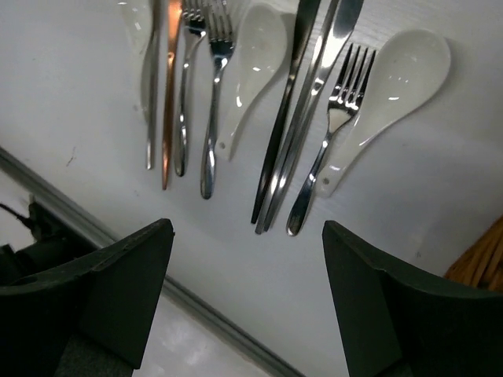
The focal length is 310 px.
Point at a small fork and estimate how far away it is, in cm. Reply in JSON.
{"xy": [344, 101], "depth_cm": 22.6}
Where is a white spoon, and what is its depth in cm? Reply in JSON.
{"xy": [409, 72], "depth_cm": 19.0}
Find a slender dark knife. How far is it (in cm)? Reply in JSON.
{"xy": [304, 23], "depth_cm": 22.3}
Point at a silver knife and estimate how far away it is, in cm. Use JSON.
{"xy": [341, 19], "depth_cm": 21.1}
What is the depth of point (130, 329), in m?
0.103
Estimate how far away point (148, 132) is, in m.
0.328
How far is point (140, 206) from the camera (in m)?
0.376
